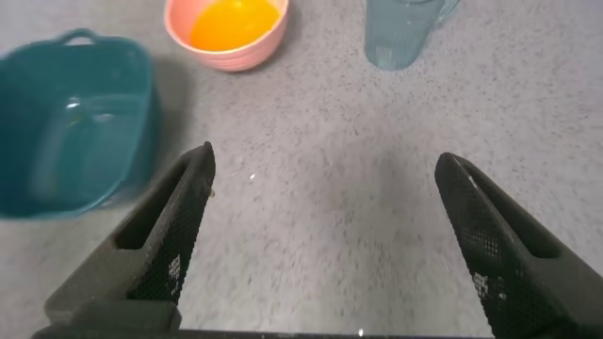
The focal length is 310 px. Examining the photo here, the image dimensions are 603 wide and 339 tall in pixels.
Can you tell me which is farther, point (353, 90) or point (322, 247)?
point (353, 90)

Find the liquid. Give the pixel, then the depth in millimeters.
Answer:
(235, 21), 411 millimeters

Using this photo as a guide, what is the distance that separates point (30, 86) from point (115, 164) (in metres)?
0.141

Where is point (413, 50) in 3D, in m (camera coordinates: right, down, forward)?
(0.135, -0.145, 0.361)

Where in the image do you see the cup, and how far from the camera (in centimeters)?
(400, 32), 32.8 centimeters

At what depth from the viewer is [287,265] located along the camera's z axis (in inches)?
12.58

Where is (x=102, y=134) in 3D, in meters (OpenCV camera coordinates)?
(-0.258, -0.051, 0.397)

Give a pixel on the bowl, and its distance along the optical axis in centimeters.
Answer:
(226, 62), 35.2 centimeters

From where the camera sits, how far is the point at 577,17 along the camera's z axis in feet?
1.290

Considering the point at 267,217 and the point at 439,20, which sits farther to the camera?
the point at 439,20

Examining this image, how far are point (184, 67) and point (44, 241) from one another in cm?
27.6

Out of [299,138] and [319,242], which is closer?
[319,242]

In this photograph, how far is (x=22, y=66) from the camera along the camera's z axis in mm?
363

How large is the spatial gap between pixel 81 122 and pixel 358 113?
365 mm

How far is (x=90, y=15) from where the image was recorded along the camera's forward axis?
48.4cm

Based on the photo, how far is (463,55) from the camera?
390 mm

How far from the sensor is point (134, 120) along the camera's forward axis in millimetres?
398

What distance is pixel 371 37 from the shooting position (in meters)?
0.360

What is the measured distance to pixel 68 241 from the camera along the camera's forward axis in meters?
0.352
